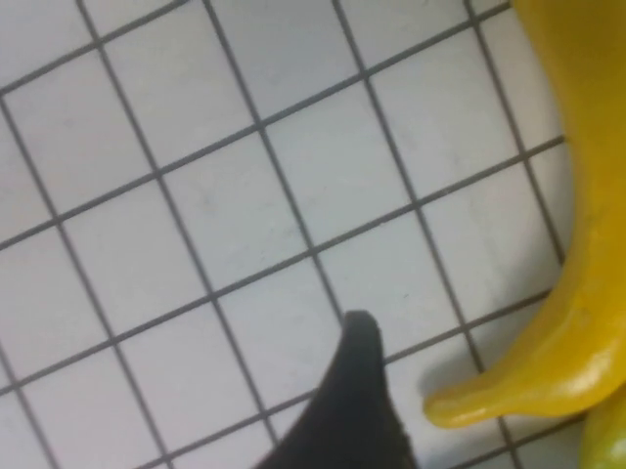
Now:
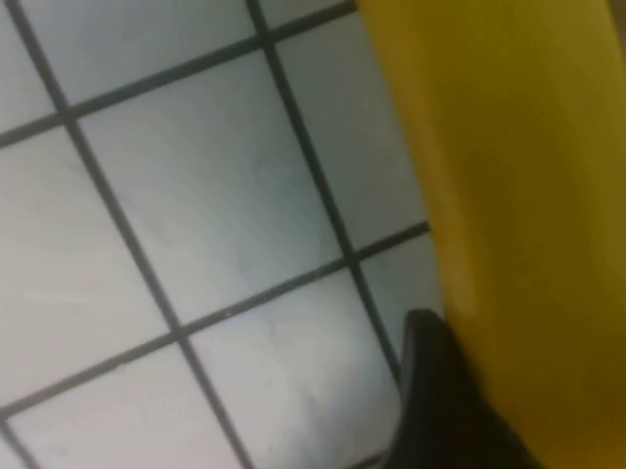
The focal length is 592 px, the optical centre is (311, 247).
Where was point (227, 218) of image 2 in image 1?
[447, 131]
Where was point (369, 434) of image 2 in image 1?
[535, 275]
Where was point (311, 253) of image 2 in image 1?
[499, 153]
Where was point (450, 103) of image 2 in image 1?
[591, 47]
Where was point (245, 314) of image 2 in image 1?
[456, 192]
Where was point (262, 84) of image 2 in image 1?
[471, 49]
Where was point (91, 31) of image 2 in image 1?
[376, 25]
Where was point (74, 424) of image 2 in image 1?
[355, 256]
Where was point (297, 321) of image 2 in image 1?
[489, 197]
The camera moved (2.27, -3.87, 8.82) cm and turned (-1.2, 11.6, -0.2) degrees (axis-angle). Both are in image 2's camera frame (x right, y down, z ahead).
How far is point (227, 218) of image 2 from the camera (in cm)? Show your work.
In image 1: (447, 131)
Lens distortion: small
Corrected for the turn = (447, 131) rotated by (1.2, -11.6, 0.2) degrees = (326, 121)
Parallax in x = 326 - 227 = 99 px
Pixels from centre = 326 - 311 = 15 px
Depth = (focal length · move right - pixels from centre · move ahead) / parallax = (592 · 2.27 - 15 · 8.82) / 99 = (1343.84 - 132.3) / 99 = 1211.54 / 99 = 12.2 cm
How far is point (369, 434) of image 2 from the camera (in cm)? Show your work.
In image 1: (535, 275)
Lens distortion: small
Corrected for the turn = (535, 275) rotated by (1.2, -11.6, 0.2) degrees = (406, 262)
Parallax in y = 262 - 434 = -172 px
Pixels from centre = 262 - 247 = 15 px
Depth = (focal length · move down - pixels from centre · move ahead) / parallax = (592 · (-3.87) - 15 · 8.82) / (-172) = (-2291.04 - 132.3) / (-172) = -2423.34 / (-172) = 14.1 cm
